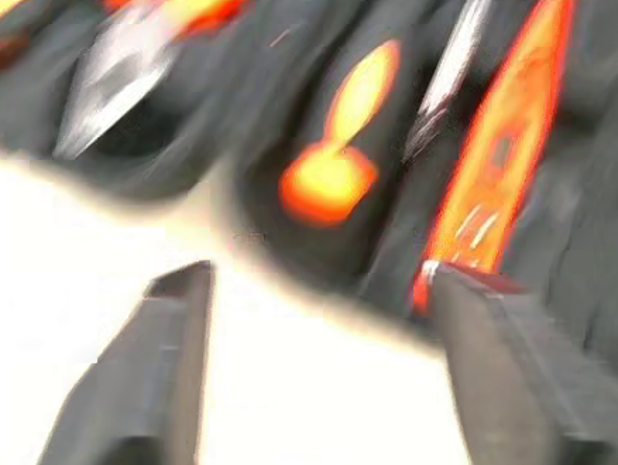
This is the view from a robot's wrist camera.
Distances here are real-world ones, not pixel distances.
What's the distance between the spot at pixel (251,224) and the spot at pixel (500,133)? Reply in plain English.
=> Best guess: 6.7cm.
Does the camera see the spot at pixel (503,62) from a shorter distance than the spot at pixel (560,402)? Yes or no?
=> No.
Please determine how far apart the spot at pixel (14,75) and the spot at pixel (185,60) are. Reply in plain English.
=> approx 4.3cm
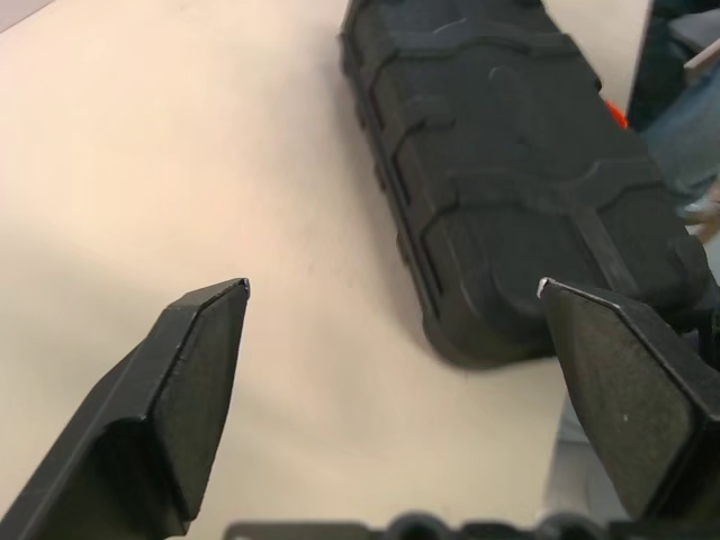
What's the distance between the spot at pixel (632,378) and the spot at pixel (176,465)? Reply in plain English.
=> Best guess: 7.0cm.
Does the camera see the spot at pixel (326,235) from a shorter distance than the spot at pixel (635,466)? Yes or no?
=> No.
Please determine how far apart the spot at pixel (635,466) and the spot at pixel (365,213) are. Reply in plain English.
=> approx 17.7cm
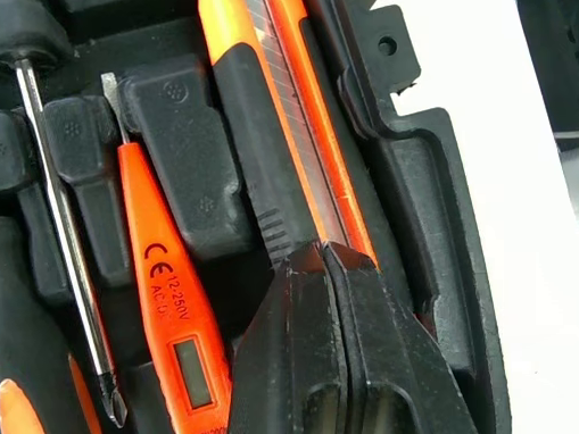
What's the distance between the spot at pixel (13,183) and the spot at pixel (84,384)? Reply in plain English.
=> Best guess: 5.1cm.
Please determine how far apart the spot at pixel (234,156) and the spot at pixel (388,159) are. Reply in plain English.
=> approx 3.8cm
